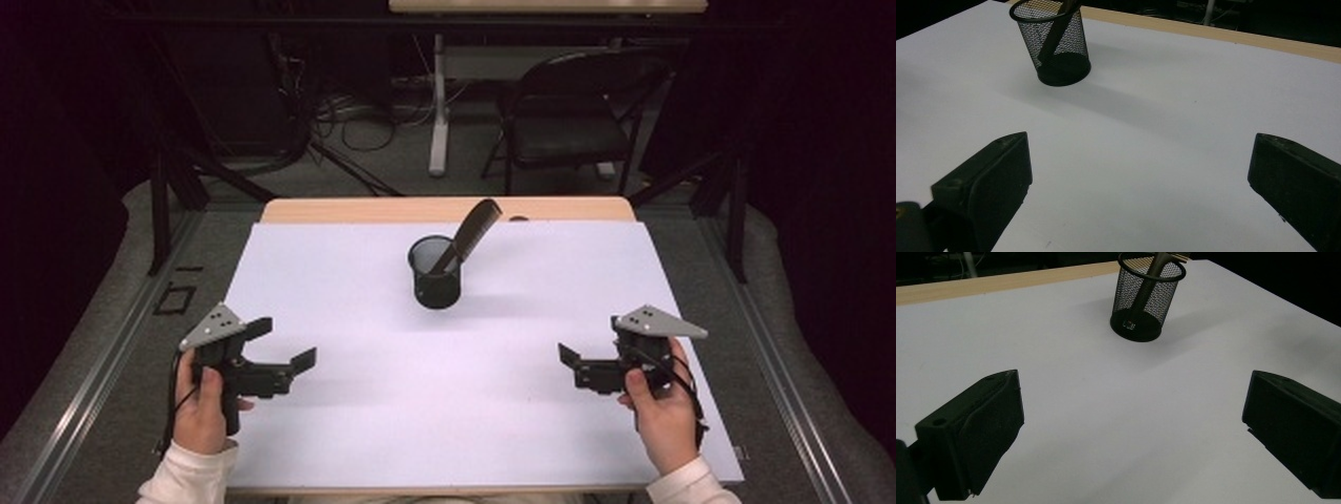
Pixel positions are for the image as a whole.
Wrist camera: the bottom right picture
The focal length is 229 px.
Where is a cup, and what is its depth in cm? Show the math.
Location: (1148, 300)
Edges: (1116, 291), (1172, 298)
Size in the image = sqrt((1172 - 1116)^2 + (298 - 291)^2) = 56 px
Physical size ≈ 7.6 cm
Depth = focal length * physical size / size in the image = 229 * 7.6 / 56 = 31.1 cm
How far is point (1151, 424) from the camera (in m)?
0.25
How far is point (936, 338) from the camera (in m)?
0.28
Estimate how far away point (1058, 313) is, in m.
0.36
